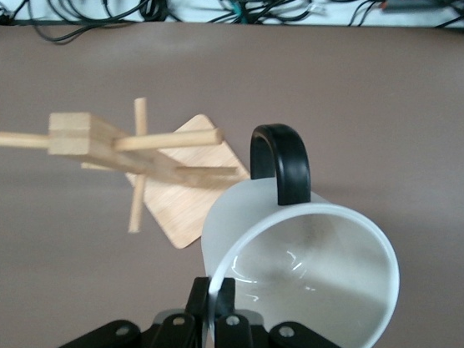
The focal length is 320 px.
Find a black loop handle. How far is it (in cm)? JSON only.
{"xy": [280, 161], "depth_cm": 13.9}
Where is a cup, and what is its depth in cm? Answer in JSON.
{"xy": [298, 274], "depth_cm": 21.8}
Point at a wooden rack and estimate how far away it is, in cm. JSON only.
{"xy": [115, 148], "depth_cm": 21.9}
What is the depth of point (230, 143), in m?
0.52
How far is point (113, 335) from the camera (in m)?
0.11
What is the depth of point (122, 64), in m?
0.55
